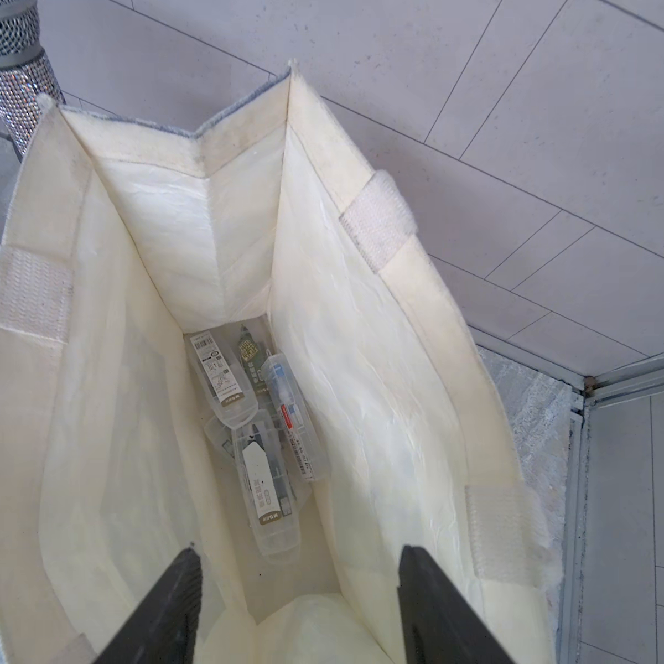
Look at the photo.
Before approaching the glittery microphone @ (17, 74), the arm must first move 16 centimetres to the left and 12 centimetres up.
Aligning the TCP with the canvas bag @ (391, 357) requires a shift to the right.
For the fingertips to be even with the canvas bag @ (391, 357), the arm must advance 14 centimetres.
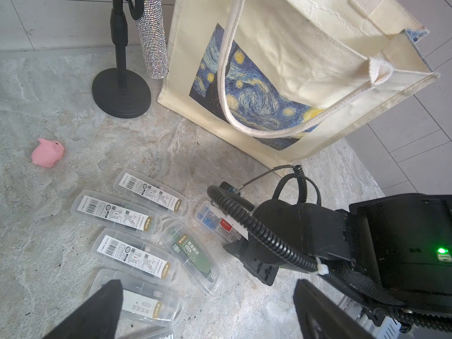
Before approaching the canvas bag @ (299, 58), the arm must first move 11 centimetres to the right and 11 centimetres up.
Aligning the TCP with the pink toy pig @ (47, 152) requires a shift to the left.
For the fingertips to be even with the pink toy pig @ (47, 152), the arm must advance 22 centimetres.
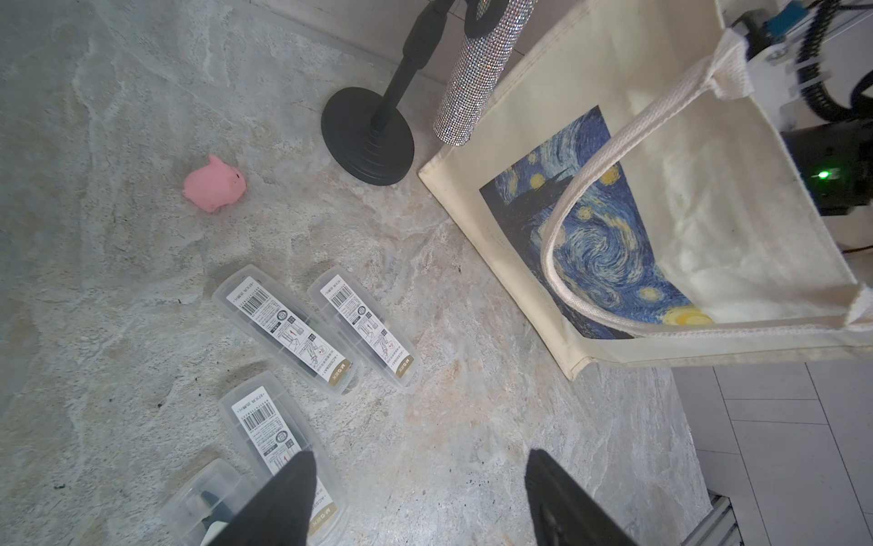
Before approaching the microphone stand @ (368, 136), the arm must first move 6 centimetres to the left and 7 centimetres up.
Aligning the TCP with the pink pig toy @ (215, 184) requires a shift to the left.
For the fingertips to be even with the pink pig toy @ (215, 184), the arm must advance 19 centimetres.
